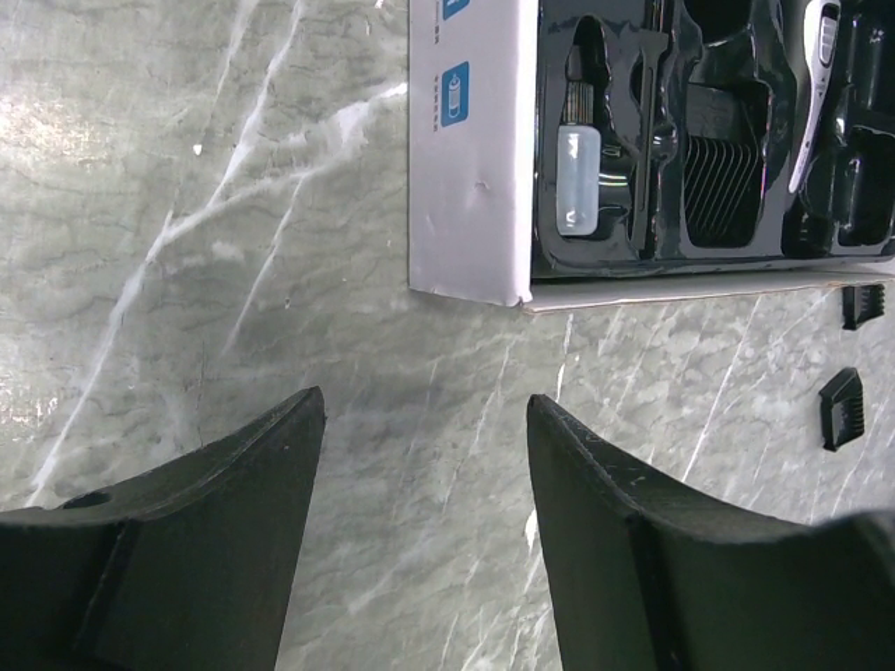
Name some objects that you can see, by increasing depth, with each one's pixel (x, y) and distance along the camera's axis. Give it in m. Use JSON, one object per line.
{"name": "white cardboard box", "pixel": [473, 63], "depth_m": 0.147}
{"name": "small clear bottle", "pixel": [579, 144], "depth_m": 0.158}
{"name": "black plastic tray", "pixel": [695, 105], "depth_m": 0.198}
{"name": "black comb attachment", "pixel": [864, 304], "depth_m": 0.382}
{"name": "black comb attachment", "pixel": [842, 400], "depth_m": 0.383}

